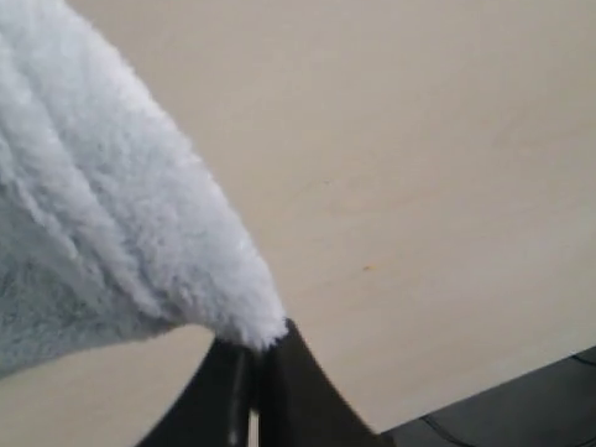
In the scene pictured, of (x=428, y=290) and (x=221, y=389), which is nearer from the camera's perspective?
(x=221, y=389)

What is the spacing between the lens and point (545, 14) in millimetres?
174

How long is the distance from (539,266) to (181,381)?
0.458ft

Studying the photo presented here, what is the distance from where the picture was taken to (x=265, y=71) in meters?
0.161

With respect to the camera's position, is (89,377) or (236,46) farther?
(89,377)

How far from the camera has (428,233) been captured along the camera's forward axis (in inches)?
8.28

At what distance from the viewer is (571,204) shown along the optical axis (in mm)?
221

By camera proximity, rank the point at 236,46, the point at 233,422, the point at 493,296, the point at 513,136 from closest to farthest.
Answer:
1. the point at 233,422
2. the point at 236,46
3. the point at 513,136
4. the point at 493,296

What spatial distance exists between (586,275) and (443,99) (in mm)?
111

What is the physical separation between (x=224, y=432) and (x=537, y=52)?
0.490ft

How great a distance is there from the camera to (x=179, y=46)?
5.98 inches

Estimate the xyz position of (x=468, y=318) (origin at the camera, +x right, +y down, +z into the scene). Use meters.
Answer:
(0.066, 0.037, 0.244)

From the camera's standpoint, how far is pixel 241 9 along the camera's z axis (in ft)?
0.491

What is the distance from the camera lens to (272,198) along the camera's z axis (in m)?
0.187

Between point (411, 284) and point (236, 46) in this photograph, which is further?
point (411, 284)

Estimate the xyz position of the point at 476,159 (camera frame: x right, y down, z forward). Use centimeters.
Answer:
(5.6, -2.0, 19.7)

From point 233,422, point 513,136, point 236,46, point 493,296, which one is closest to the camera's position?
point 233,422

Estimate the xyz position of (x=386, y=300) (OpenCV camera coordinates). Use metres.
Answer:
(0.032, 0.028, 0.225)

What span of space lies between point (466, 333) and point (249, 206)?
0.114 m

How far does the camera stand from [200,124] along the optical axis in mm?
166

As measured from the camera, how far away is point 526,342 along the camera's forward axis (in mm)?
262

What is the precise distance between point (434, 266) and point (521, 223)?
0.033m
